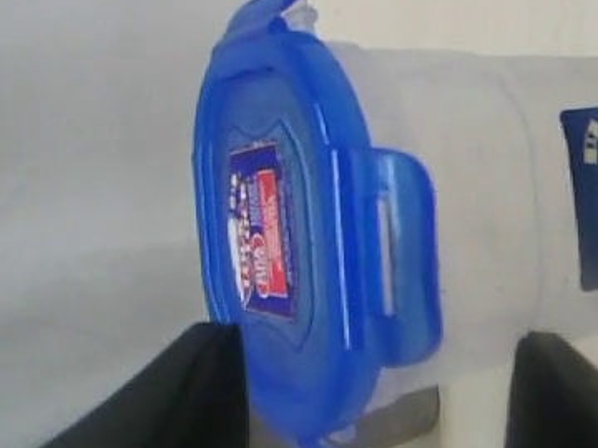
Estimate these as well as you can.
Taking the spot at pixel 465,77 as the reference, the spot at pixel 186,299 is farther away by 41 centimeters.
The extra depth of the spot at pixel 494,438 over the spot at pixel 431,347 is 26 centimeters.
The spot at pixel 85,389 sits 55 centimeters from the camera.
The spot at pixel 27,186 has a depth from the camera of 51 centimeters.
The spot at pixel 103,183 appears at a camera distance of 52 centimeters.
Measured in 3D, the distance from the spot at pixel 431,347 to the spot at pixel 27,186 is 41 centimeters.
